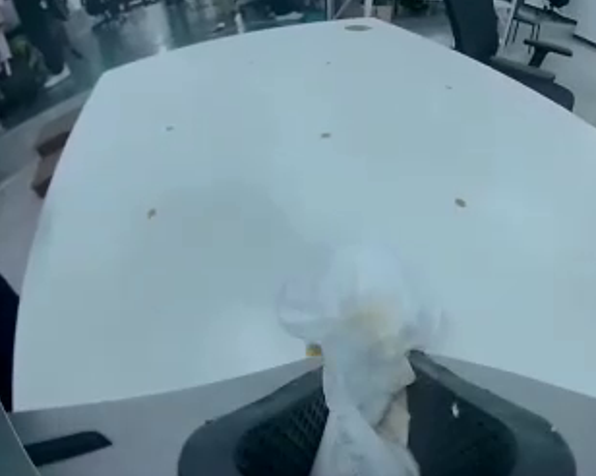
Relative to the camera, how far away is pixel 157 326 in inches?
6.53

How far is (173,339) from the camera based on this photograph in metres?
0.16

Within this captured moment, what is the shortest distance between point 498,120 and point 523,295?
0.21 m

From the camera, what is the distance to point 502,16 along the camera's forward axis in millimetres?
2320

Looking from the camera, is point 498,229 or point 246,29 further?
point 246,29

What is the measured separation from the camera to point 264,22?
2578 mm

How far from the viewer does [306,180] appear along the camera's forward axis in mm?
223

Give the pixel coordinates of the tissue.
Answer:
(357, 440)

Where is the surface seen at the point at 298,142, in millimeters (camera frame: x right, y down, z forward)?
(-1, -86, 258)

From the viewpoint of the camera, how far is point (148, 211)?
227mm

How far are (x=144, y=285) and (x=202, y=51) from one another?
1.608 feet

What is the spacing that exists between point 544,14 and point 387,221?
22.533ft

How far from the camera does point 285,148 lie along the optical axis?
0.25 m

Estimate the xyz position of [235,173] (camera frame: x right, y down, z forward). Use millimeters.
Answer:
(-52, -52, 241)

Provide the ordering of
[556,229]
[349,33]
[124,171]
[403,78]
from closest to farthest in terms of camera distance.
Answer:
1. [556,229]
2. [124,171]
3. [403,78]
4. [349,33]

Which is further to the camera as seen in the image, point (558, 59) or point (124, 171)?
point (558, 59)

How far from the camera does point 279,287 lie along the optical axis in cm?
17.0

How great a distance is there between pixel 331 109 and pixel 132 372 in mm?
278
